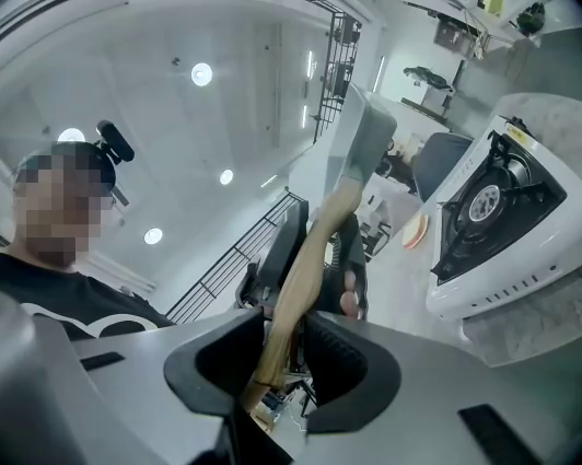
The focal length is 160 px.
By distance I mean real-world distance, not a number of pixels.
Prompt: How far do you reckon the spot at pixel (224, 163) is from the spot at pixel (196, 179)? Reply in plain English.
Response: The 3D distance between the spot at pixel (224, 163) and the spot at pixel (196, 179) comes to 1.09 m.

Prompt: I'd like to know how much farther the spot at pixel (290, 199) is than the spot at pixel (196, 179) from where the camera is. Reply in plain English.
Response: Behind the spot at pixel (196, 179), at a greater camera distance, sits the spot at pixel (290, 199), by 1.31 m.

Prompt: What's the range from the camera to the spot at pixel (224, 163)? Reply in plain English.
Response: Looking through the camera, the spot at pixel (224, 163) is about 4.91 m away.

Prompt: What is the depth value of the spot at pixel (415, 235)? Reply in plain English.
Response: Judging by eye, the spot at pixel (415, 235) is 0.52 m from the camera.

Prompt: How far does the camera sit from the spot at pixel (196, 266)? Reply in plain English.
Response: Along the camera's viewing axis, the spot at pixel (196, 266) is 4.35 m out.

